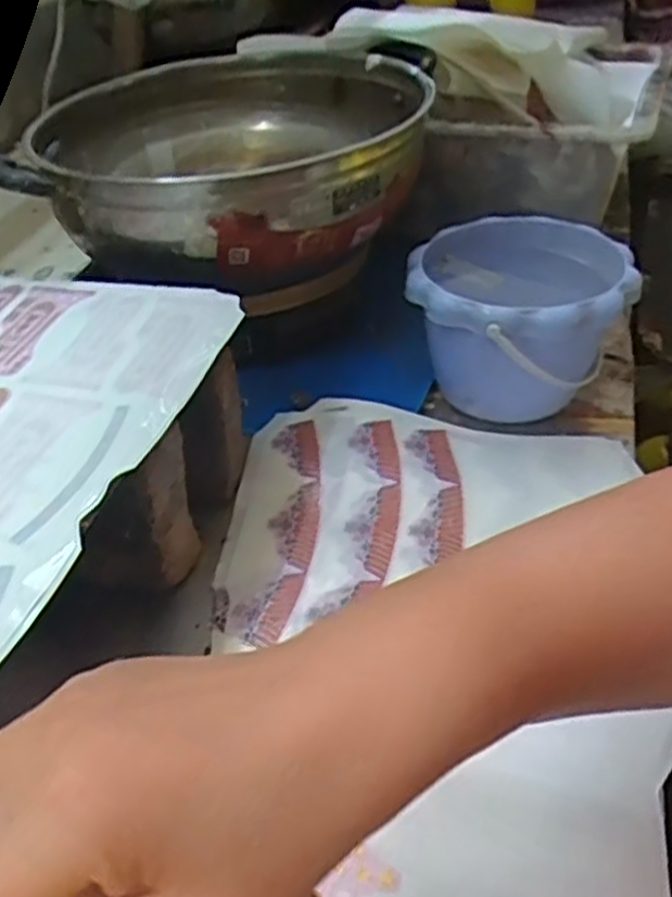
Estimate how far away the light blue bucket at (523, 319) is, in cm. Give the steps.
Edges: (404, 295), (641, 295)
Actual span ~ 18.1 cm
Span in the image = 641 - 404 = 237 px
Focal length ~ 790 px
Depth = focal length * actual span / span in the image = 790 * 18.1 / 237 = 60.3 cm
